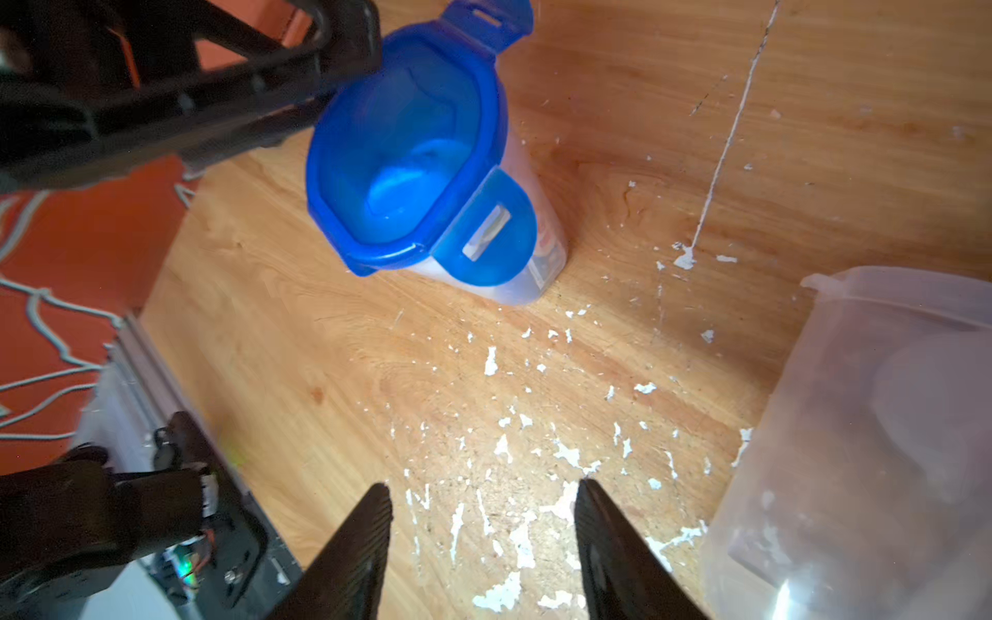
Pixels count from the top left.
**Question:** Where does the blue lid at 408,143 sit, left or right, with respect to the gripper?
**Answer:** Looks like left.

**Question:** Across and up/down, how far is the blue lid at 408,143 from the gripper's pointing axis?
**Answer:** Shift 2.8cm left and 8.0cm up.

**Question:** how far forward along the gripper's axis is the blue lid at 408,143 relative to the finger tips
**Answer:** 7.0cm forward.

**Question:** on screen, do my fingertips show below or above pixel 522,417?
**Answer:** The fingertips appear below pixel 522,417 in the frame.

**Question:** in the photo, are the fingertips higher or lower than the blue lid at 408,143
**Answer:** In the photo, the fingertips appear lower than the blue lid at 408,143.

